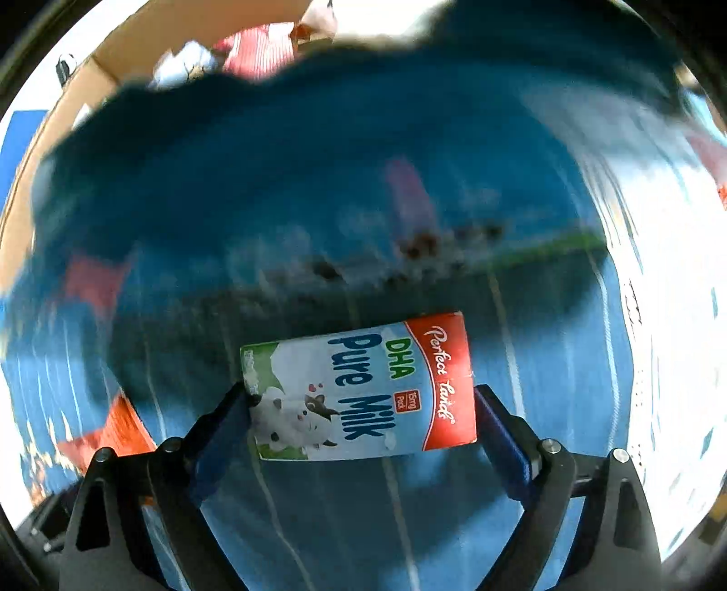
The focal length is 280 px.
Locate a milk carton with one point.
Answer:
[358,387]

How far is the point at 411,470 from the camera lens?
0.381ft

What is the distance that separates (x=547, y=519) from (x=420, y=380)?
68 mm

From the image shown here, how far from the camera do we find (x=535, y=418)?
0.11 metres

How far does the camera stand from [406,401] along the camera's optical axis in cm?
10.0

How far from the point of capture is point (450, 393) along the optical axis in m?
0.10

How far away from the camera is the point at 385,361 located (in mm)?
103

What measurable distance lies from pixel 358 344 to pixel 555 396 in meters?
0.10

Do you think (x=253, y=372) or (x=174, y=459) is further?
(x=253, y=372)

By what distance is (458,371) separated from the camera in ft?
0.33

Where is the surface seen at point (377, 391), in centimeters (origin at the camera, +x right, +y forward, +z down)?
(0.4, 10.2, 2.9)

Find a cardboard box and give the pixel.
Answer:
(82, 82)

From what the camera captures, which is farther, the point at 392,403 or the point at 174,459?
the point at 392,403

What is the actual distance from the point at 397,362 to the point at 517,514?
11.5 cm

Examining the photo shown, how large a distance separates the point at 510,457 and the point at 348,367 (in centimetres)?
6.7

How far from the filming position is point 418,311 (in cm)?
12.3

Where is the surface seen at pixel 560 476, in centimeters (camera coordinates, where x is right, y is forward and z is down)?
(5.2, 5.2, 4.4)

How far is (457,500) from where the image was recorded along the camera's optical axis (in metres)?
0.11

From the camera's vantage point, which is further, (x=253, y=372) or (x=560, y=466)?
(x=253, y=372)
